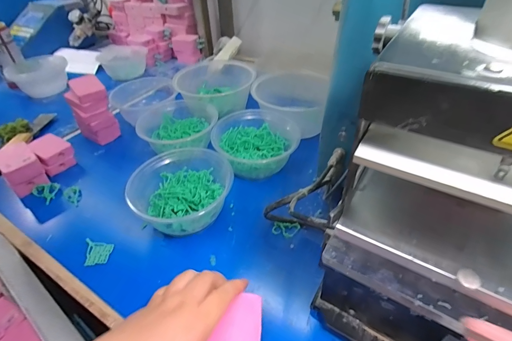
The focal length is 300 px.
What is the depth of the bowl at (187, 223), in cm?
41.3
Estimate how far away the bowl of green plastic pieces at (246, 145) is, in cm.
48.5
